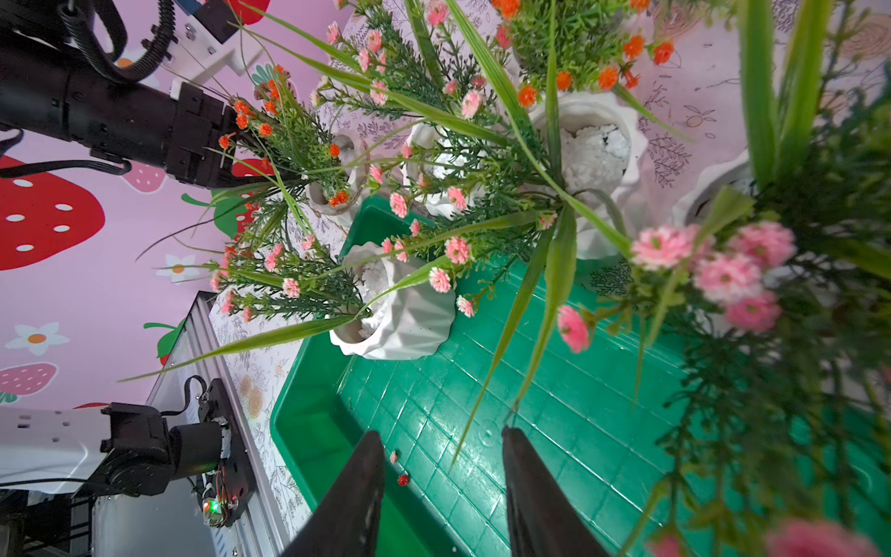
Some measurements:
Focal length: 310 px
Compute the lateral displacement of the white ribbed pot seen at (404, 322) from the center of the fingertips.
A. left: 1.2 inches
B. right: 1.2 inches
A.

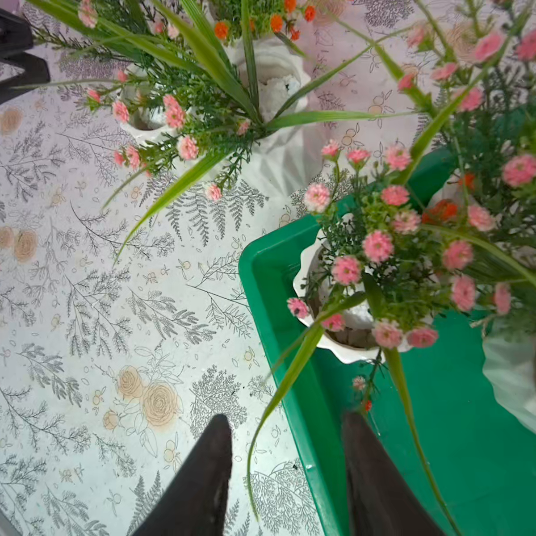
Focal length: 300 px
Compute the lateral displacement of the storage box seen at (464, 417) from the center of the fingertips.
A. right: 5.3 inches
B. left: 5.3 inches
A.

